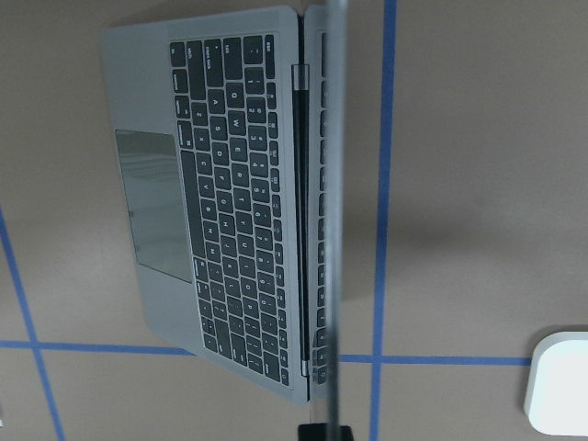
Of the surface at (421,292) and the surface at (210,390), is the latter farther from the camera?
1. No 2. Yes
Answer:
2
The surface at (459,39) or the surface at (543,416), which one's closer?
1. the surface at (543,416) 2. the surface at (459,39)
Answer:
2
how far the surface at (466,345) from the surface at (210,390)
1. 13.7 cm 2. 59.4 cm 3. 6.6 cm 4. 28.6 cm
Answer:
4
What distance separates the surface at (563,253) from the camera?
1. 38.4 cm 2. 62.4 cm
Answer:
1
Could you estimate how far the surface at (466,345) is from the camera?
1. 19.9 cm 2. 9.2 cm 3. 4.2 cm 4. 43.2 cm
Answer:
4
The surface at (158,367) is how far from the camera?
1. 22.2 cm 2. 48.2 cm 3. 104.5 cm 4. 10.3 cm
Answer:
2
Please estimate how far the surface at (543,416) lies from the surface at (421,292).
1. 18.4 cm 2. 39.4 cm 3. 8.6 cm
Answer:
1
